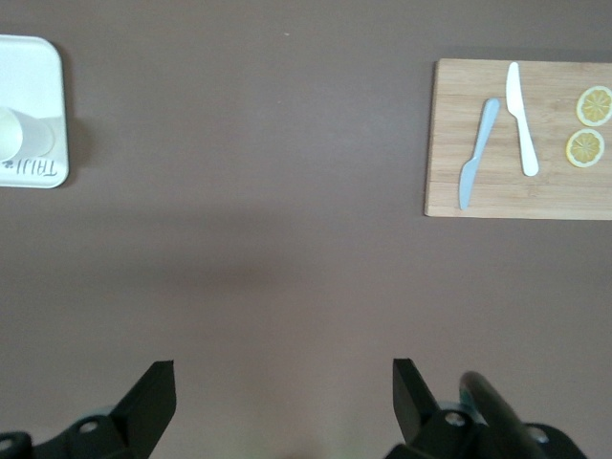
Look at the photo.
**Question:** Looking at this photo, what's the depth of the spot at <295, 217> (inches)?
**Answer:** 23.6 in

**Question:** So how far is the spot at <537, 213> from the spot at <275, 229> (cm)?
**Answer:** 42.8 cm

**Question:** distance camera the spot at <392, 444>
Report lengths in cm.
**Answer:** 67.5 cm

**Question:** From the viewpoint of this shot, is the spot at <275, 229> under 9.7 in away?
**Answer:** no

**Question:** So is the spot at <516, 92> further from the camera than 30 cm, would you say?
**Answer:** yes

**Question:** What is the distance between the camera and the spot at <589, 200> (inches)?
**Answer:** 23.5 in

